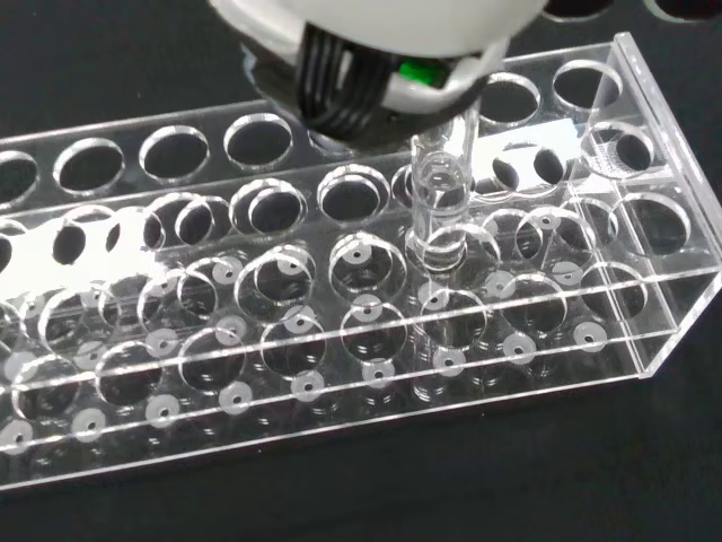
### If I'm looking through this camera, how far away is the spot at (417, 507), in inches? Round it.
8 inches

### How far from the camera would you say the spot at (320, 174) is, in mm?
193 millimeters

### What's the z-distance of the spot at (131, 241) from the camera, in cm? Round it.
19 centimeters

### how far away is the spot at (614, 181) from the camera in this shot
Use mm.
189 millimeters

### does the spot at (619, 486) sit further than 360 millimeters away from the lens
No

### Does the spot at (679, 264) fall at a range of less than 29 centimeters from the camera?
Yes

